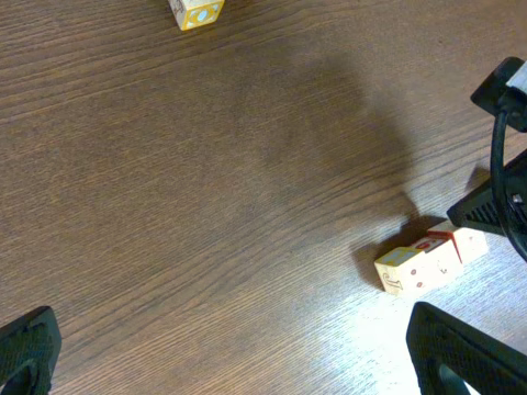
Operator: move needed by the fingertips to reach the yellow-bordered block at x=199, y=17, gripper frame
Robot: 0.027 m to the left / 0.077 m up / 0.222 m forward
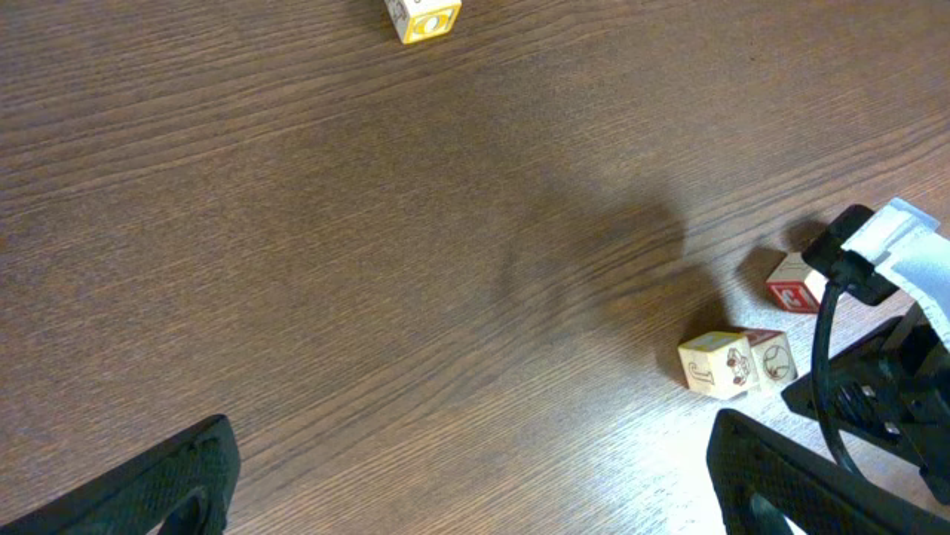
Operator: move needed by the fingertips to reach the yellow-bordered block at x=420, y=23, gripper frame
Robot: 0.029 m to the left / 0.077 m up / 0.216 m forward
